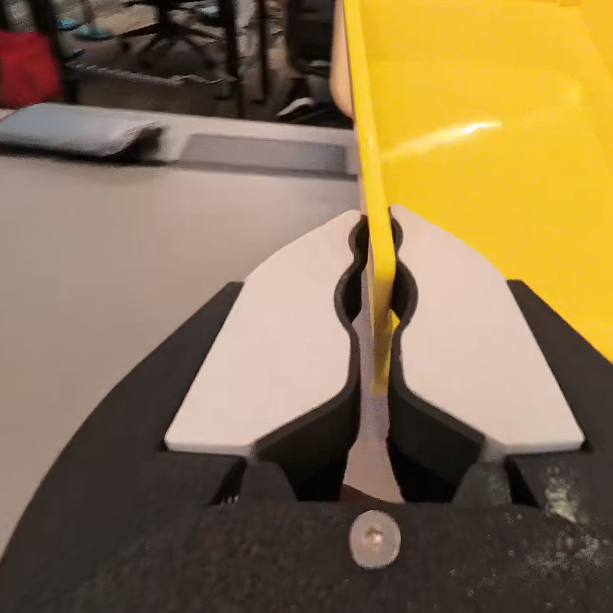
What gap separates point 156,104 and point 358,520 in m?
2.695

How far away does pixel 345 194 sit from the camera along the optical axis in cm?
59.5

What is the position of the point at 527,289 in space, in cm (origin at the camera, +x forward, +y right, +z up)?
(8.5, 4.8, 0.4)

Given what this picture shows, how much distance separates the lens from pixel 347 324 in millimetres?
85

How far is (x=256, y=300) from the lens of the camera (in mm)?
93

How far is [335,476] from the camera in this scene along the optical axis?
0.334m

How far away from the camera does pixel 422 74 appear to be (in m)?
0.242

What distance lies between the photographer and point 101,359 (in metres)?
0.412

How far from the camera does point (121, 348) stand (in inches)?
16.58

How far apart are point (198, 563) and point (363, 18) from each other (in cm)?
30.4

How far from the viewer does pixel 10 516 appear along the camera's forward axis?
334 mm

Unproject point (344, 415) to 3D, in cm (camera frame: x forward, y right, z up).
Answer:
(7.3, 0.7, -1.7)

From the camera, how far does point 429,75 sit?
0.241m

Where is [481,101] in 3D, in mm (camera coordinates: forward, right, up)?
(234, 108, 127)
